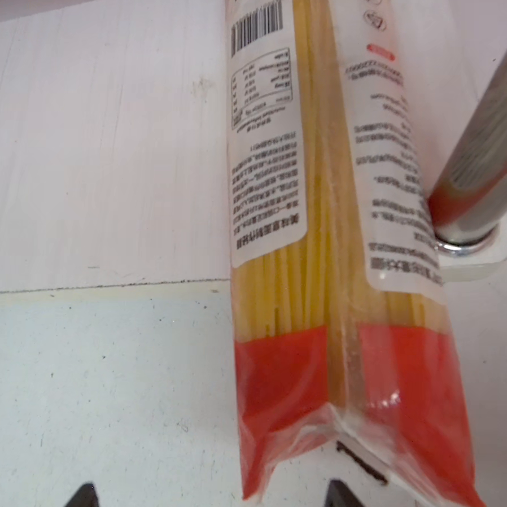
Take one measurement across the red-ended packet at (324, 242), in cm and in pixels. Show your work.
Physical span ≈ 7.0 cm
Edge pixels: (230, 248), (434, 236)
Apparent span = sqrt((434 - 230)^2 + (248 - 236)^2) = 204 px
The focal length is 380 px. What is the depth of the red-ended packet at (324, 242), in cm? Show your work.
Distance = focal length * physical span / apparent span = 380 * 7.0 / 204 = 13.0 cm
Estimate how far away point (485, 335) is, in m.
0.199
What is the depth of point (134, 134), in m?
0.210
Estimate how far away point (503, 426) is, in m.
0.184
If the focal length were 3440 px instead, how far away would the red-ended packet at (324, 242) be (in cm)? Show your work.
Distance = focal length * physical span / apparent span = 3440 * 7.0 / 204 = 118.0 cm
